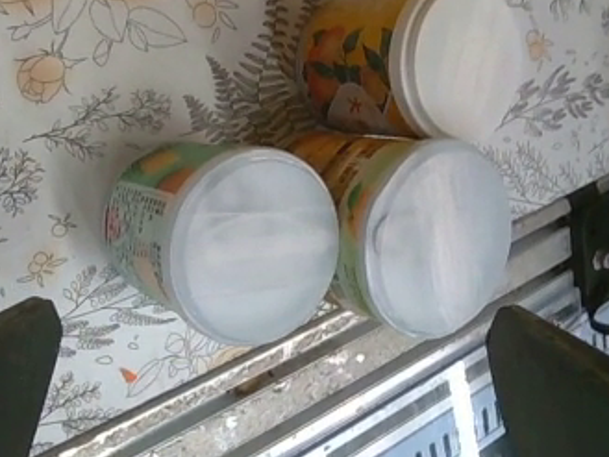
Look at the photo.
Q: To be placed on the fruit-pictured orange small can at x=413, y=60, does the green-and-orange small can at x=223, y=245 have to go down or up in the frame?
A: up
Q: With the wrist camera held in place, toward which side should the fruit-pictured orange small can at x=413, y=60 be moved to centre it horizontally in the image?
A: left
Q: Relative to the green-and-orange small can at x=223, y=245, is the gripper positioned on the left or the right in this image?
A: right
